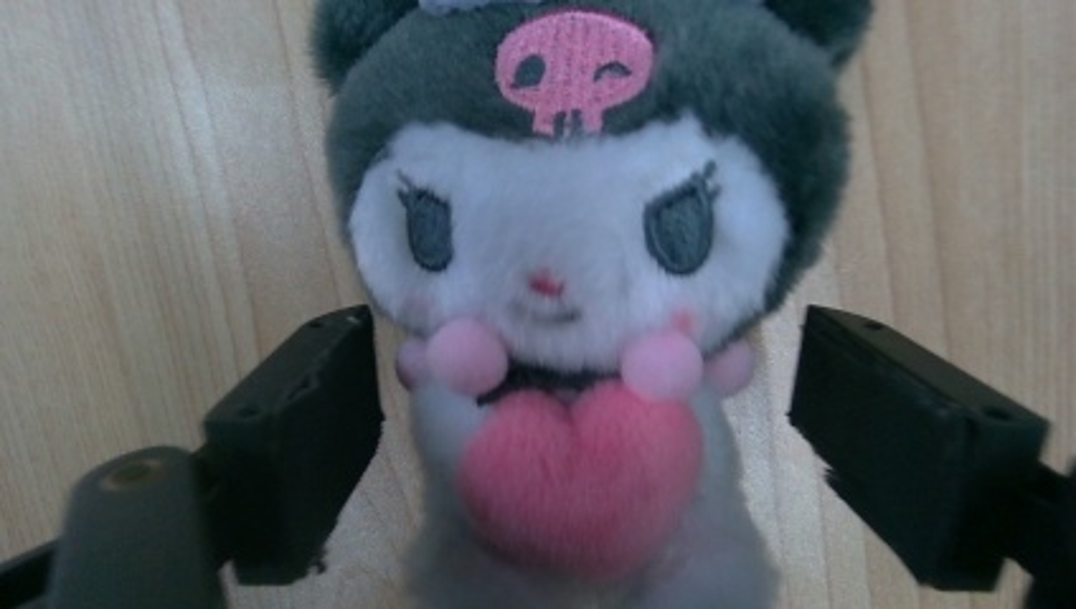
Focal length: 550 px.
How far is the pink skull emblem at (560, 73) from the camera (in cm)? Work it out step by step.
Actual span ~ 1.7 cm
Opposite edges: (498, 73), (648, 73)
Span in pixels = 648 - 498 = 150 px
Distance from the camera = focal length * actual span / span in pixels = 550 * 1.7 / 150 = 6.2 cm
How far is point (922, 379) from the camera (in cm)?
6.8
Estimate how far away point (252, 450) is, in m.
0.062
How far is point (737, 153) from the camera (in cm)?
6.3
